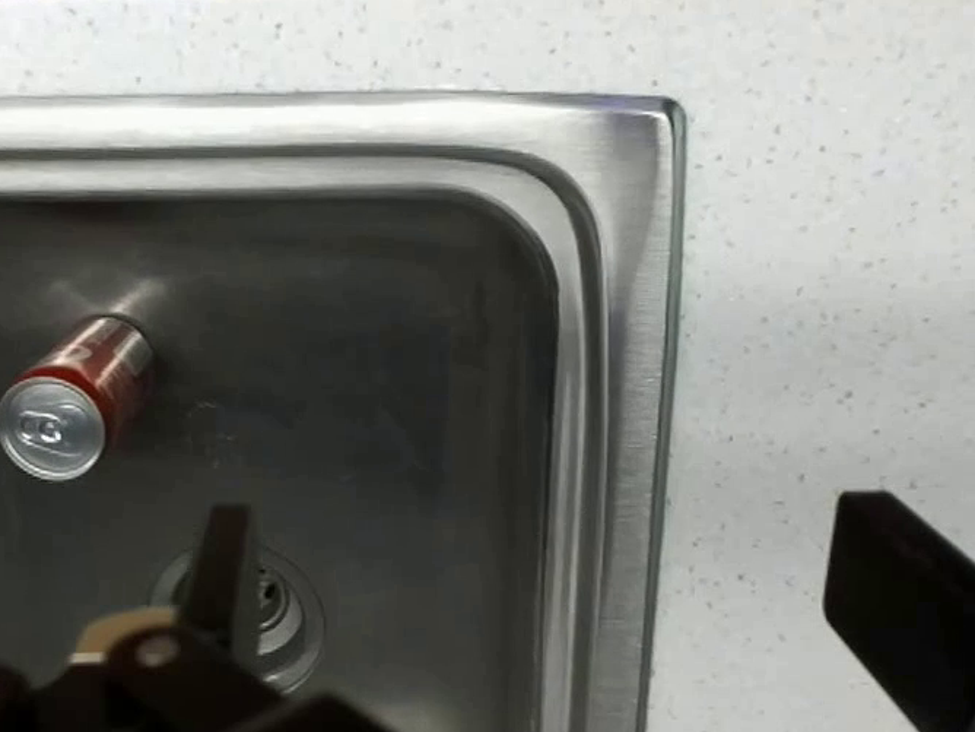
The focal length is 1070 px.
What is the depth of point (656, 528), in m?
0.484
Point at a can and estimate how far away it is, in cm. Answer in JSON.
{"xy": [70, 405], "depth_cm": 51.8}
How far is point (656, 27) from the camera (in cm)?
41.5
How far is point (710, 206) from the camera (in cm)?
43.5
